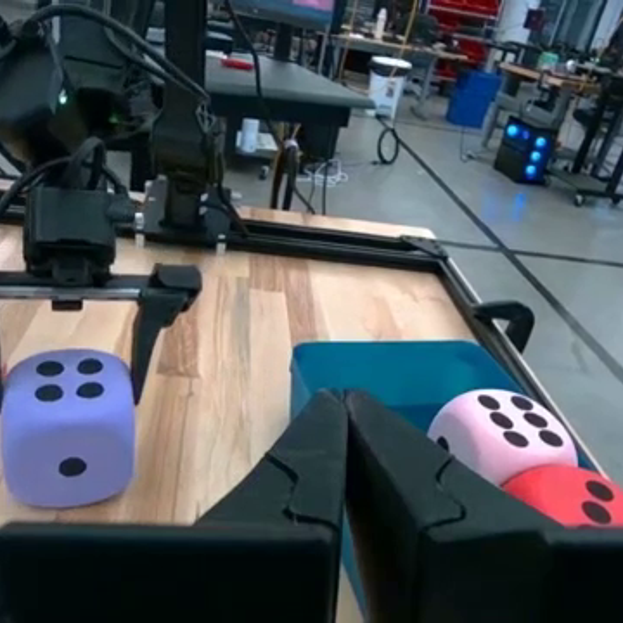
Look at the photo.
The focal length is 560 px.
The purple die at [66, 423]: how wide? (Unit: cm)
7.8

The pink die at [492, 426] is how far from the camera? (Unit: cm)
39.4

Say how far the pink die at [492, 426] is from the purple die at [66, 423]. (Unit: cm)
28.3

